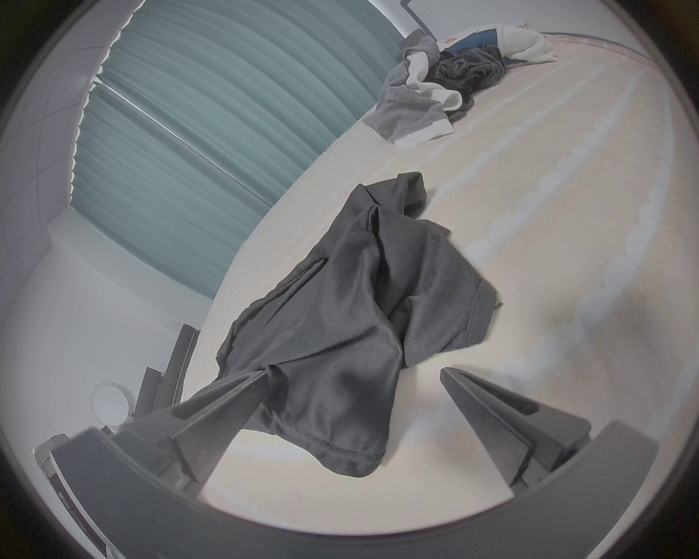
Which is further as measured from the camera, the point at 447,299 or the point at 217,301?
the point at 217,301

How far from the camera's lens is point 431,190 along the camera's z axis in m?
0.18

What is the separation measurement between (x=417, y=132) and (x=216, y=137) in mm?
1630

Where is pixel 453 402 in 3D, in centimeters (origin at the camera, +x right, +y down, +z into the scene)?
(5.6, 6.6, 8.2)

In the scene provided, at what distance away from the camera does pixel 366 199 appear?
158 millimetres

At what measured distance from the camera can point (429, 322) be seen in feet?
0.34

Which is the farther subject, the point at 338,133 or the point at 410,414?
the point at 338,133

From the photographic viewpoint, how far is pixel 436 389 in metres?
0.09

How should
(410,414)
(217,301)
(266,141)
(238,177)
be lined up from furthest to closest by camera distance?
(238,177)
(266,141)
(217,301)
(410,414)

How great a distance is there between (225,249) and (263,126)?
4.138 ft

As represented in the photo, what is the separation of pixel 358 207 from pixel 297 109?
1.50 metres

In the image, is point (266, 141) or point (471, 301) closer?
point (471, 301)

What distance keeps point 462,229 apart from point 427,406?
12.6 centimetres

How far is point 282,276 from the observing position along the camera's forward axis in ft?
1.10

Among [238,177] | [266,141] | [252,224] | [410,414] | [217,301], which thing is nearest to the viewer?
[410,414]

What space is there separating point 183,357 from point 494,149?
269.0 centimetres

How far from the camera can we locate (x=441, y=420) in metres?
0.08

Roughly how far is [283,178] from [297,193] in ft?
2.91

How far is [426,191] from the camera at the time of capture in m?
0.16

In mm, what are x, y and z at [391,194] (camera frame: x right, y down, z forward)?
(38, -75, 157)

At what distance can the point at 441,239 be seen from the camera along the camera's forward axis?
0.398 feet

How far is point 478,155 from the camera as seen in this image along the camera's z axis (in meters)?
0.15

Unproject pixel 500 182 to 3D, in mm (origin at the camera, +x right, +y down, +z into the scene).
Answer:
(128, -82, 121)
